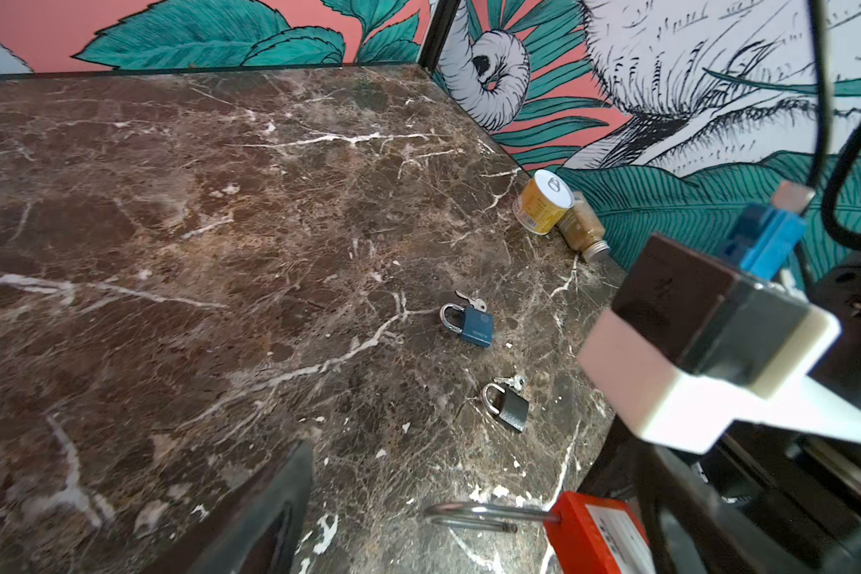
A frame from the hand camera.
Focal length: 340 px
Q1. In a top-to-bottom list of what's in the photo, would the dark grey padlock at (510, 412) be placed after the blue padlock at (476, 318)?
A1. yes

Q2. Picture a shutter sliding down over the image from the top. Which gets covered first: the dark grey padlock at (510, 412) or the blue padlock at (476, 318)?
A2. the blue padlock

